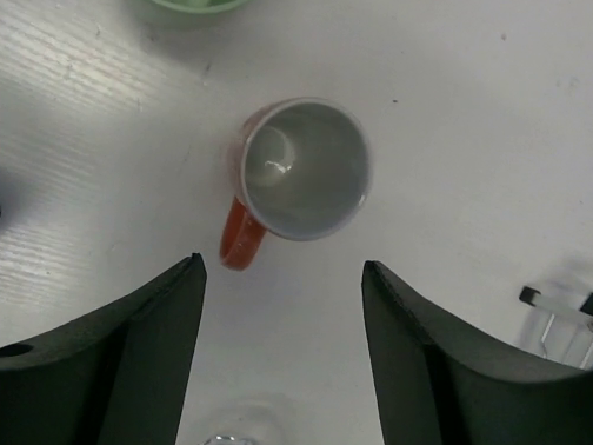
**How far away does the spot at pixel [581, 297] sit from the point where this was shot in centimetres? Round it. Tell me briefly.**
Approximately 43 cm.

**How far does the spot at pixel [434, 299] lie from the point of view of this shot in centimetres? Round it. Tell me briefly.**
I'd say 37 cm.

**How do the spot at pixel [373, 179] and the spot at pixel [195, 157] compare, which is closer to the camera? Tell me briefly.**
Pretty sure it's the spot at pixel [195, 157].

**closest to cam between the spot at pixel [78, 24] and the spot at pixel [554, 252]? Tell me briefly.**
The spot at pixel [78, 24].

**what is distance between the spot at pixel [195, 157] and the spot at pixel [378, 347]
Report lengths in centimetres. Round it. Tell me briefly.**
Around 20 cm, point to point.

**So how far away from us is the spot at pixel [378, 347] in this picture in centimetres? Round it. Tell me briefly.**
Roughly 12 cm.

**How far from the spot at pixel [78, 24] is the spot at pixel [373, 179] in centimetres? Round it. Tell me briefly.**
That's roughly 21 cm.

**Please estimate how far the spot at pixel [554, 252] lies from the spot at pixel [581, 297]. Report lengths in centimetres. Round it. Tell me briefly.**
I get 6 cm.

